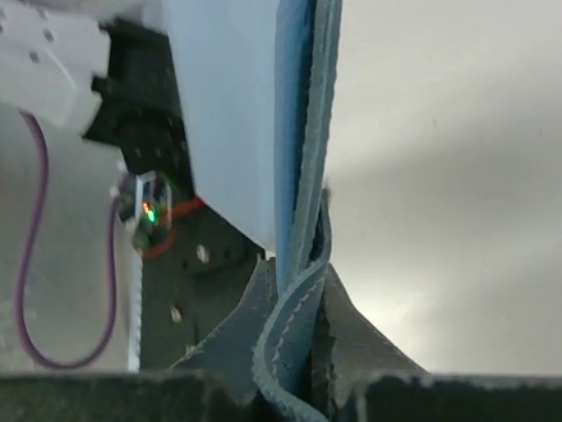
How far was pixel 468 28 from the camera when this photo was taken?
0.430 metres

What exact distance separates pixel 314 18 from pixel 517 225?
0.910 feet

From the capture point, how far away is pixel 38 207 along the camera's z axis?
0.570 meters

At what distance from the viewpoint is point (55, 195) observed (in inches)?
22.76

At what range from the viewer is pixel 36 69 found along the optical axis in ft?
1.098

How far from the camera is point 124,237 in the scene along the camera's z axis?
1.671 ft

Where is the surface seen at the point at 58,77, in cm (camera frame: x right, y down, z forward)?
(-13.5, -8.1, 34.0)

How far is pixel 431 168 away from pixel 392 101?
2.76 inches

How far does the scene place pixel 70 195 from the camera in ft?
1.863

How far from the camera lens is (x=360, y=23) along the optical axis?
1.582ft

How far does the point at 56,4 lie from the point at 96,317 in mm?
433

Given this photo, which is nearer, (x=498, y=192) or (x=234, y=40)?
(x=234, y=40)

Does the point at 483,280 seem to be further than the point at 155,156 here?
No

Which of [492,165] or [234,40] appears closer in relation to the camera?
[234,40]

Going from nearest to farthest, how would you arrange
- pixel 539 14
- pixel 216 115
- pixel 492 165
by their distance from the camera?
pixel 216 115
pixel 492 165
pixel 539 14

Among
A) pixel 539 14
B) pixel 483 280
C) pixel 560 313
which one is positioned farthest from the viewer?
pixel 539 14

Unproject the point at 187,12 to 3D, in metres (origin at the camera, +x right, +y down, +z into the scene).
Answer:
(-0.030, -0.065, 0.181)

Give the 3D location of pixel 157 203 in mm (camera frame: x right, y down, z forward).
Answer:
(-106, -6, 484)

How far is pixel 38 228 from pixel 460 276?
422 mm

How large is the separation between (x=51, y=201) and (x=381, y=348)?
551mm

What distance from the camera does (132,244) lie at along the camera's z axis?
0.481 m

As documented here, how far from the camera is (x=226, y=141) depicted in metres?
0.190

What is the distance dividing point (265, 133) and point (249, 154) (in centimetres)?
1.5
